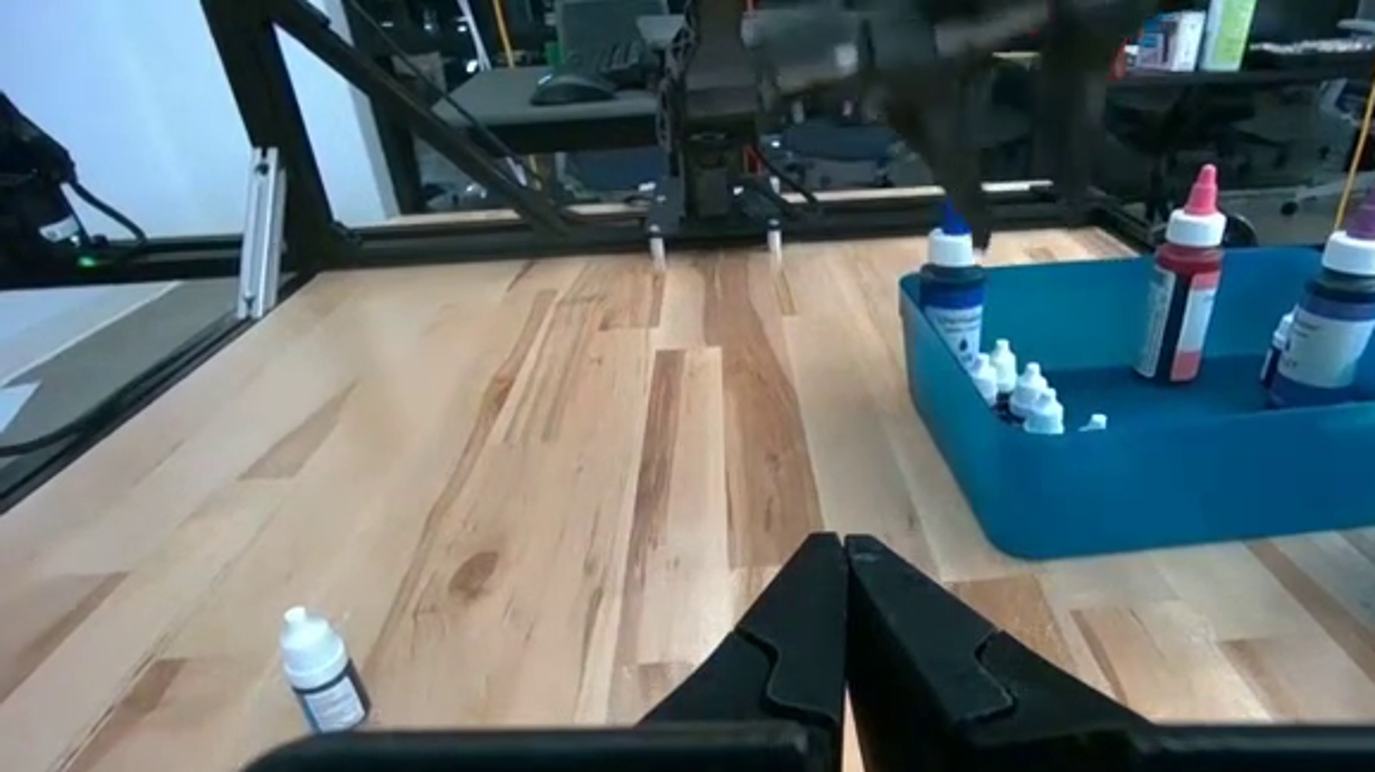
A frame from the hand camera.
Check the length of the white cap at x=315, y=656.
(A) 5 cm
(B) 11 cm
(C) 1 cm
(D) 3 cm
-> D
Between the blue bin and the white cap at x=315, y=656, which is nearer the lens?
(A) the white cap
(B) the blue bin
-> A
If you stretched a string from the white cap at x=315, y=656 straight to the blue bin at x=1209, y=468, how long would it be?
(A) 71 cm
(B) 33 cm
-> B
